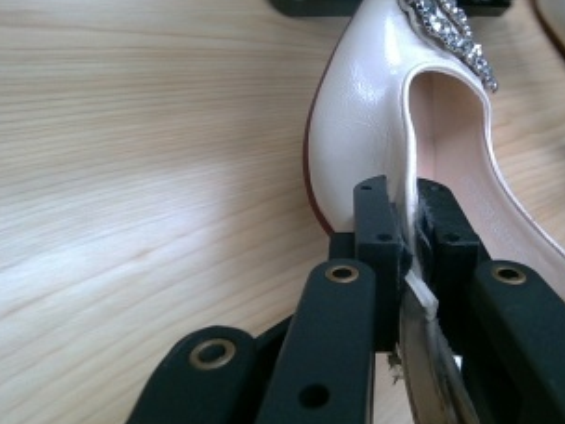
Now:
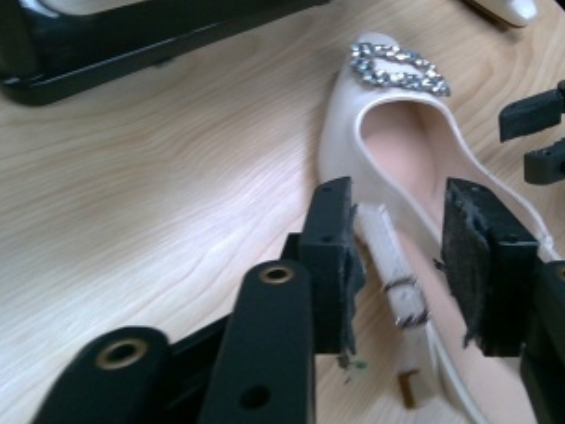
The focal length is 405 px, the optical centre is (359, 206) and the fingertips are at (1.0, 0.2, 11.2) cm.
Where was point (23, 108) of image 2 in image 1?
[278, 13]
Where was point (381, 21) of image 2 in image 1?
[501, 45]
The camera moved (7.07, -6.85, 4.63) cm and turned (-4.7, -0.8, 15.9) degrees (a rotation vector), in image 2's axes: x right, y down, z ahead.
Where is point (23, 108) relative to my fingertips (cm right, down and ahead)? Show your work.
Match in image 1: (278, 13)
Lens distortion: small
Corrected for the turn = (278, 13) rotated by (4.7, 0.8, -15.9) degrees = (224, 2)
Parallax in x = 224 - 23 = 201 px
Pixels from centre = 224 - 359 = -135 px
Depth = (focal length * move right - pixels from centre * move ahead) / parallax = (405 * 7.07 - (-135) * 4.63) / 201 = (2863.35 - (-625.05)) / 201 = 3488.4 / 201 = 17.4 cm
Right of the camera = (x - centre x) * depth / focal length = (23 - 359) * 17.4 / 405 = -14.4 cm
Down from the camera = (y - centre y) * depth / focal length = (108 - 206) * 17.4 / 405 = -4.2 cm
From the fingertips = (right, down, depth) - fingertips = (-14.4, -4.2, 17.4) - (1.0, 0.2, 11.2) = (-15.4, -4.4, 6.2) cm
Between the fingers? no
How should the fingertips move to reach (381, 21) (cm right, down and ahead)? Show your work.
Match in image 1: (501, 45)
Lens distortion: small
Corrected for the turn = (501, 45) rotated by (4.7, 0.8, -15.9) degrees = (457, -31)
Parallax in x = 457 - 381 = 76 px
Pixels from centre = 457 - 359 = 98 px
Depth = (focal length * move right - pixels from centre * move ahead) / parallax = (405 * 7.07 - 98 * 4.63) / 76 = (2863.35 - 453.74) / 76 = 2409.61 / 76 = 31.7 cm
Right of the camera = (x - centre x) * depth / focal length = (381 - 359) * 31.7 / 405 = 1.7 cm
Down from the camera = (y - centre y) * depth / focal length = (21 - 206) * 31.7 / 405 = -14.5 cm
From the fingertips = (right, down, depth) - fingertips = (1.7, -14.5, 31.7) - (1.0, 0.2, 11.2) = (0.7, -14.7, 20.5) cm
Between the fingers? no
